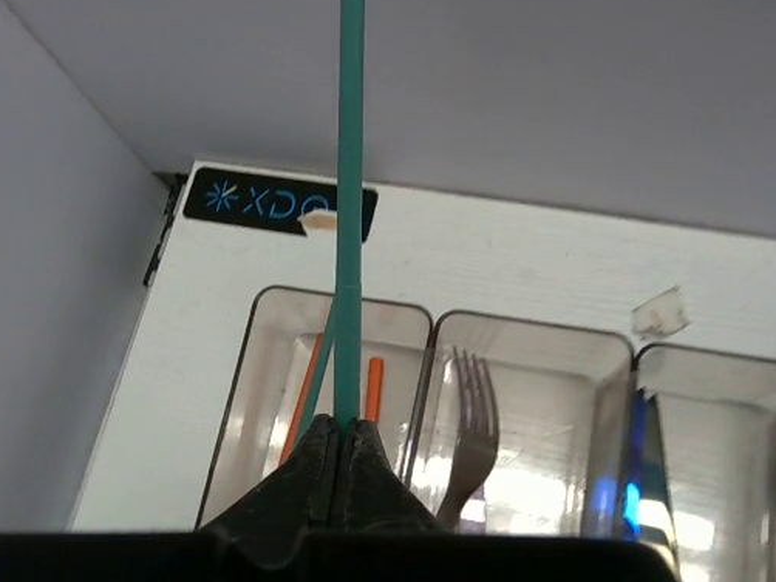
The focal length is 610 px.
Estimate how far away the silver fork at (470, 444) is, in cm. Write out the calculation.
True span ≈ 7.1 cm
Edges: (465, 508), (479, 359)
Span in pixels = sqrt((479 - 465)^2 + (508 - 359)^2) = 150 px
Distance = focal length * true span / span in pixels = 610 * 7.1 / 150 = 28.9 cm
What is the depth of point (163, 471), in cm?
31.0
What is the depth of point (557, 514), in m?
0.276
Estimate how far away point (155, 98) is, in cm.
30.5
